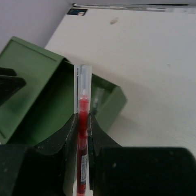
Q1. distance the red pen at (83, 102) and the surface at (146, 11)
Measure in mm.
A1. Somewhere around 500 millimeters.

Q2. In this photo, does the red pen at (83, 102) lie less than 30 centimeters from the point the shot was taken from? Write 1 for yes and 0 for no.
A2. 1

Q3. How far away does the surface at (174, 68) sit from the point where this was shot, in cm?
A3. 41.4 centimeters from the camera.

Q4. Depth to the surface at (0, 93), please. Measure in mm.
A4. 231 millimeters from the camera.

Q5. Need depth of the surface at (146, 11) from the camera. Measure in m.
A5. About 0.523 meters.

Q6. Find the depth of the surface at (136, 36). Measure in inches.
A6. I'd estimate 19.8 inches.

